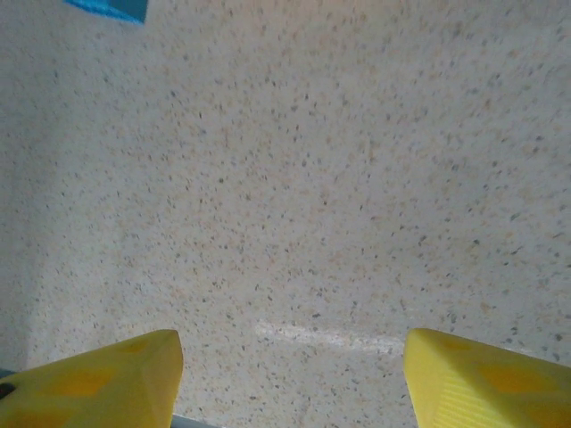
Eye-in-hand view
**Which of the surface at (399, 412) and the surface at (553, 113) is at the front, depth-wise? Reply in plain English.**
Between the surface at (399, 412) and the surface at (553, 113), the one that comes first in depth is the surface at (553, 113).

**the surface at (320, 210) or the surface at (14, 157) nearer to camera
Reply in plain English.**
When the surface at (320, 210) and the surface at (14, 157) are compared by distance to the camera, the closer is the surface at (320, 210).

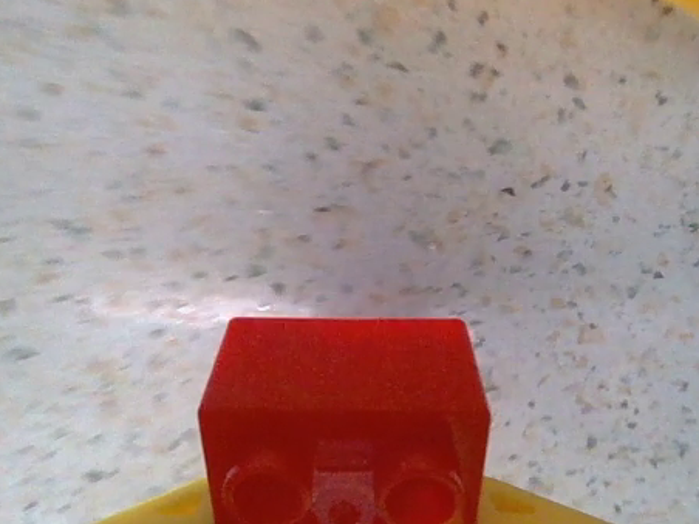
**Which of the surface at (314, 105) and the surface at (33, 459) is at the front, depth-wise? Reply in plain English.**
Between the surface at (314, 105) and the surface at (33, 459), the one that comes first in depth is the surface at (314, 105).

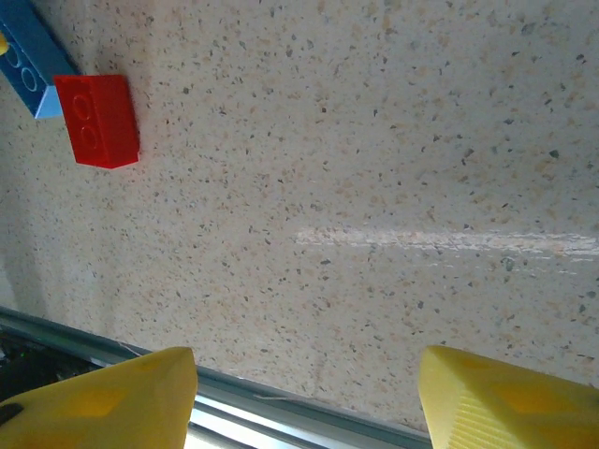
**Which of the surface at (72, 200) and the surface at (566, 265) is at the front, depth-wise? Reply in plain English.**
Between the surface at (72, 200) and the surface at (566, 265), the one that comes first in depth is the surface at (566, 265).

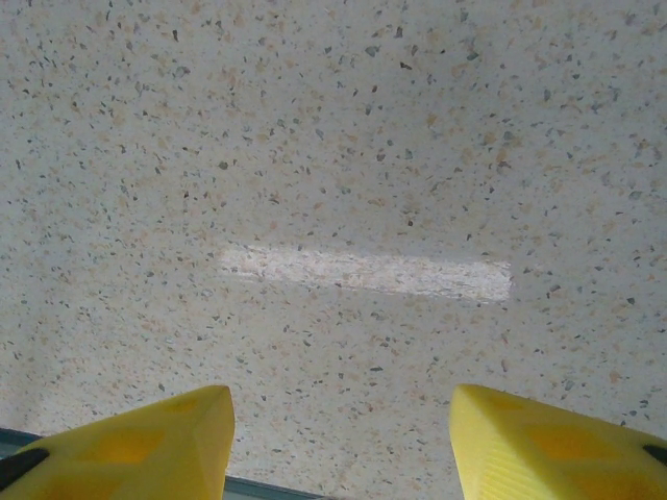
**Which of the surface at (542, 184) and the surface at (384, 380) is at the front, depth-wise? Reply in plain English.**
Between the surface at (542, 184) and the surface at (384, 380), the one that comes first in depth is the surface at (542, 184).

